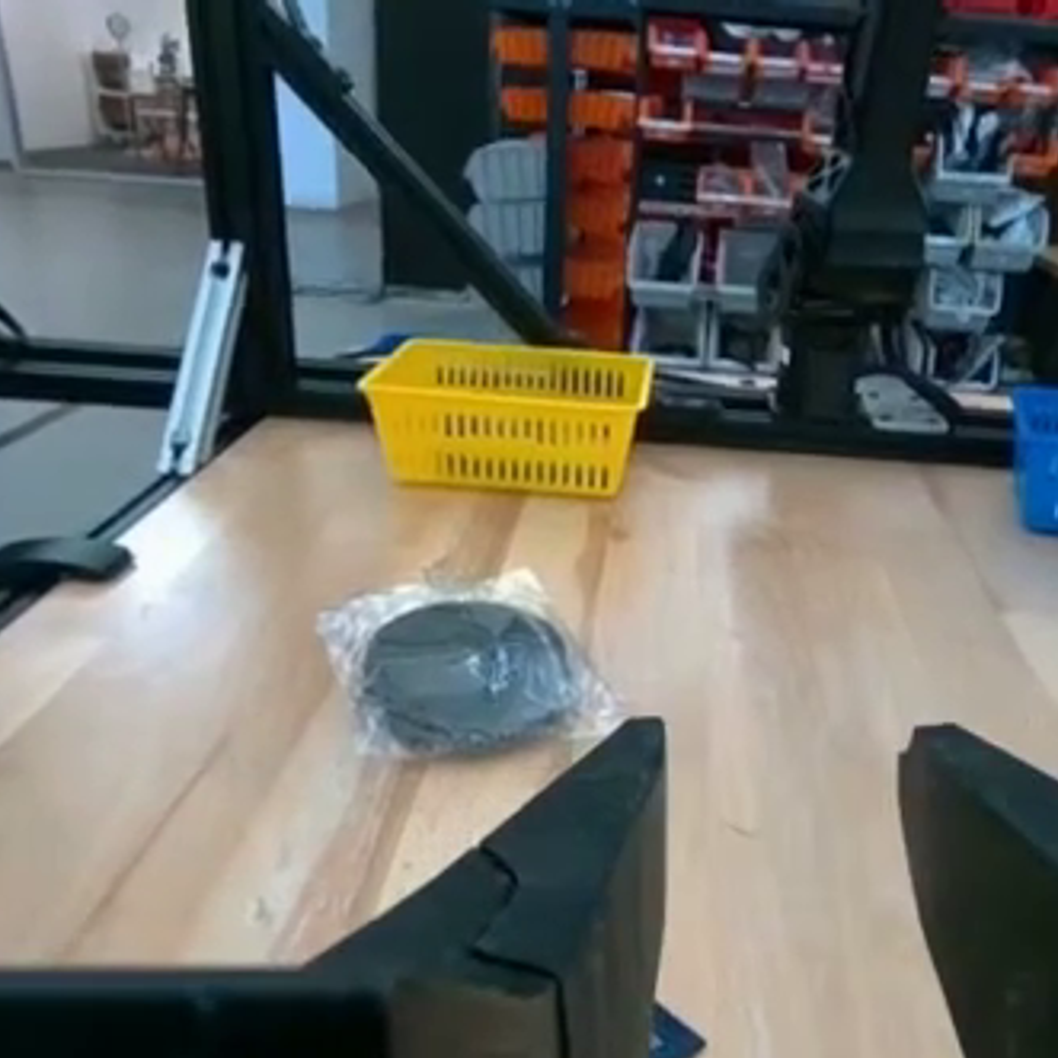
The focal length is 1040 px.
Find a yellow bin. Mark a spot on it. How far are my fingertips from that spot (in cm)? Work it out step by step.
Where the fingertips would meet: at (778, 764), depth ≈ 10.9 cm
Yellow bin: at (500, 417), depth ≈ 55.9 cm
Ahead = object depth - fingertip depth = 55.9 - 10.9 = 45.0 cm
Right of the fingertips ≈ -10.5 cm
Down from the fingertips ≈ -11.0 cm
Distance = √(ahead² + right² + down²) = √(45.0² + (-10.5)² + (-11.0)²) = 47.5 cm
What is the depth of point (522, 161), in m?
2.48
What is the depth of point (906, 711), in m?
0.41
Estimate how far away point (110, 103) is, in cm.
440.5
